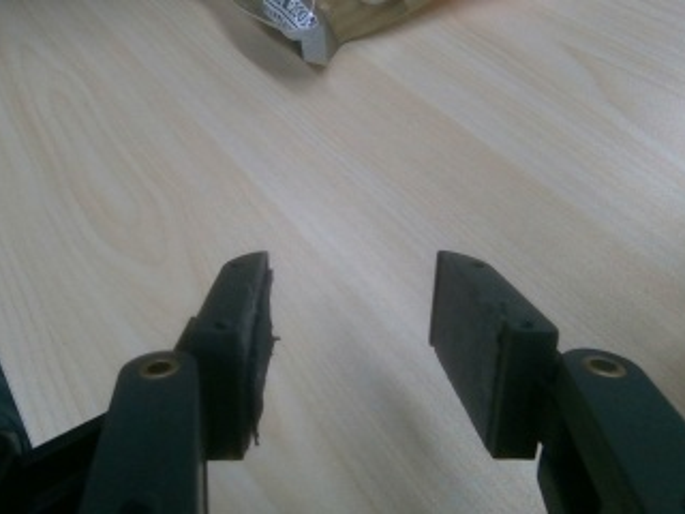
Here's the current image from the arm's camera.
which one is more distant pixel (287, 290) or pixel (651, 116) Answer: Pixel (651, 116).
how far away is pixel (457, 178) from the camera in this shot
[inches] Round it. Answer: Around 7 in.
Under 4 in from the camera, pixel (377, 275)? Yes or no? Answer: No.
In this picture, how far from the camera is pixel (587, 163), in inches? Round it. Answer: Around 7 in.
I wonder if pixel (69, 28) is further away from the camera than pixel (465, 350). Yes or no? Answer: Yes.
